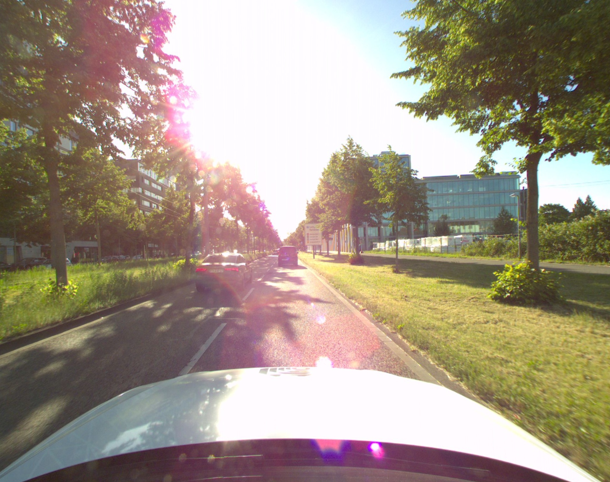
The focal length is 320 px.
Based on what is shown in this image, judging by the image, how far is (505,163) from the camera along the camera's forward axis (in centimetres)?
882

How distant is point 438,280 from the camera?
43.7ft

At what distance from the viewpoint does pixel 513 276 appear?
839 cm

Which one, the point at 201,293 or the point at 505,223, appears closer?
the point at 201,293

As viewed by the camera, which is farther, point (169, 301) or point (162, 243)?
point (162, 243)

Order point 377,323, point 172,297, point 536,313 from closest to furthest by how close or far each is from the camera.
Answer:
point 377,323 < point 536,313 < point 172,297

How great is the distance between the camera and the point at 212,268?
10.0m

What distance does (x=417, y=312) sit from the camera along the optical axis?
6.81 metres

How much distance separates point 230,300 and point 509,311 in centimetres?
696

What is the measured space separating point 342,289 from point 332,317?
12.2 ft

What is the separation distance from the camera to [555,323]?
6290mm

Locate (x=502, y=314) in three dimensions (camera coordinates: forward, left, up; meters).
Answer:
(7.04, -4.16, -1.54)

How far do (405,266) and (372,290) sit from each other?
11.9 m

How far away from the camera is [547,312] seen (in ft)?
23.2

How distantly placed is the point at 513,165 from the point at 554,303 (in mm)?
3493

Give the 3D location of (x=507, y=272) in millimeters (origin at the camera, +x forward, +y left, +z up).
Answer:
(8534, -5138, -798)

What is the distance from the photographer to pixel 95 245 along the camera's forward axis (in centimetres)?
6564

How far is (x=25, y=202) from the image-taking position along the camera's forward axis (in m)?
17.8

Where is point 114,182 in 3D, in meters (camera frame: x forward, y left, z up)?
(26.21, 16.64, 4.97)

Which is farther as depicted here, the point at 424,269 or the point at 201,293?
the point at 424,269

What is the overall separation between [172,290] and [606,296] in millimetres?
12853

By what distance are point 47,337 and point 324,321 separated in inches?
200

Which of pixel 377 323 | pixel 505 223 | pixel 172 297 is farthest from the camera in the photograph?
pixel 505 223
